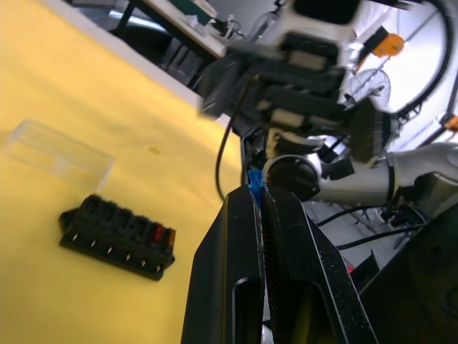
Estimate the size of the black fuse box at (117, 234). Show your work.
Actual size ≈ 10.0 cm
Opposite edges: (62, 214), (173, 255)
Apparent size = √((173 − 62)² + (255 − 214)²) = 118 px
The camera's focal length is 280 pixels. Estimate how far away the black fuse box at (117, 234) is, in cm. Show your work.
Distance = focal length × actual size ÷ apparent size = 280 × 10.0 ÷ 118 = 23.7 cm
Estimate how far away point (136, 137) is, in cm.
40.3
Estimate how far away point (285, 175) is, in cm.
31.5
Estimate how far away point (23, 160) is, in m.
0.262
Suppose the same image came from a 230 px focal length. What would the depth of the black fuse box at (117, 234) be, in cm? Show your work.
Distance = focal length × actual size ÷ apparent size = 230 × 10.0 ÷ 118 = 19.5 cm
